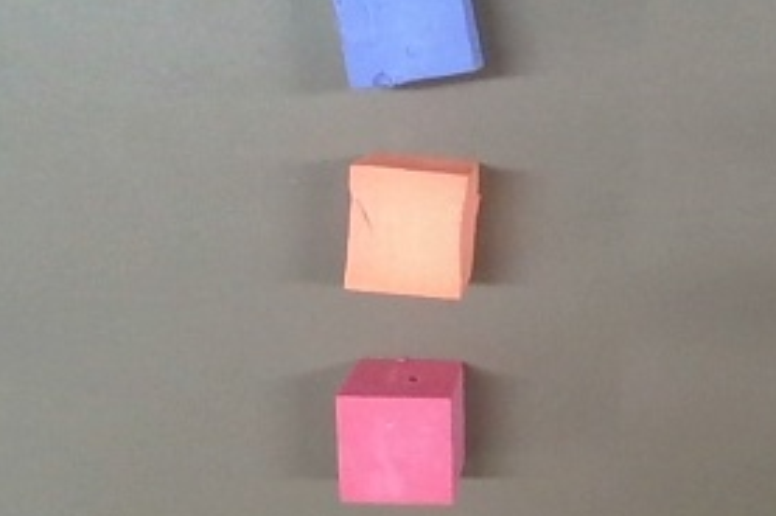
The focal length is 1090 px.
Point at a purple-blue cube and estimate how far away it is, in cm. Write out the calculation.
Location: (402, 15)
Edge pixels: (338, 32), (473, 8)
Span in pixels = sqrt((473 - 338)^2 + (32 - 8)^2) = 137 px
True span: about 6.5 cm
Depth = focal length * true span / span in pixels = 1090 * 6.5 / 137 = 51.7 cm
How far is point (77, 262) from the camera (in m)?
0.604
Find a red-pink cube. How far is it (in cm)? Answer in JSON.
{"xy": [399, 433], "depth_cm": 56.0}
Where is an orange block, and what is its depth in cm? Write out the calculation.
Location: (410, 231)
Edge pixels: (410, 295), (415, 158)
Span in pixels = sqrt((415 - 410)^2 + (295 - 158)^2) = 137 px
True span: about 6.9 cm
Depth = focal length * true span / span in pixels = 1090 * 6.9 / 137 = 54.9 cm
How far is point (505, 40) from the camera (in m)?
0.577
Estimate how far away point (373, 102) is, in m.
0.584
